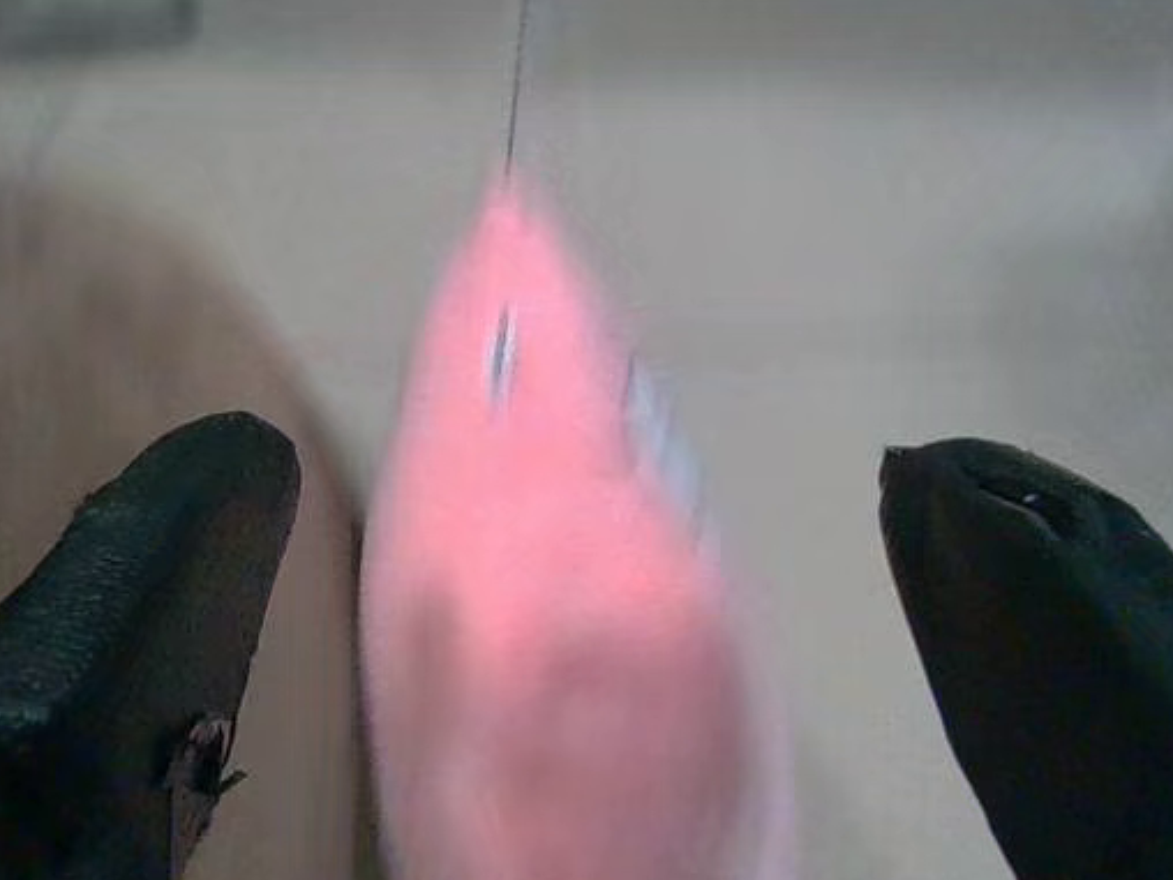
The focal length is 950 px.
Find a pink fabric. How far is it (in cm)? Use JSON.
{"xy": [578, 726], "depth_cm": 24.3}
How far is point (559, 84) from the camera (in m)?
0.981
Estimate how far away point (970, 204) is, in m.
0.818
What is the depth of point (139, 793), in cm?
6.5
